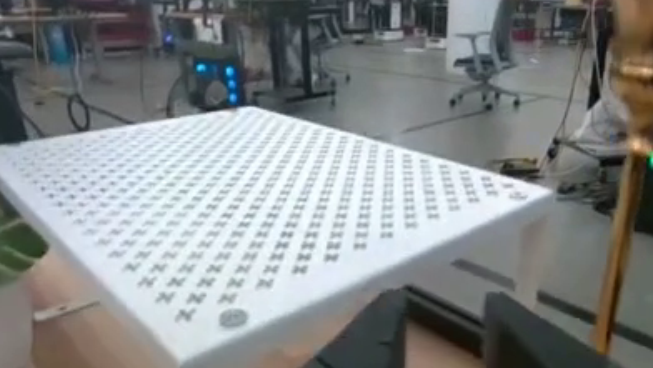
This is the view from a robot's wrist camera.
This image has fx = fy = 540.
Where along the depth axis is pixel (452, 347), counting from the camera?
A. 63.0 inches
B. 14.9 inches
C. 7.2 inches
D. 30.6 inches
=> B
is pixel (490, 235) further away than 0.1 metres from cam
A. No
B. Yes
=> B
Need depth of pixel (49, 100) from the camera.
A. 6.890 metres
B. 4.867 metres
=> B
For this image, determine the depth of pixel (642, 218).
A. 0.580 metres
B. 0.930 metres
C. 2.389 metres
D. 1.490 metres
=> C
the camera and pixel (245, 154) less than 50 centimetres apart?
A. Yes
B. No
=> A
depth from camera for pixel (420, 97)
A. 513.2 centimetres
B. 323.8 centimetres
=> A
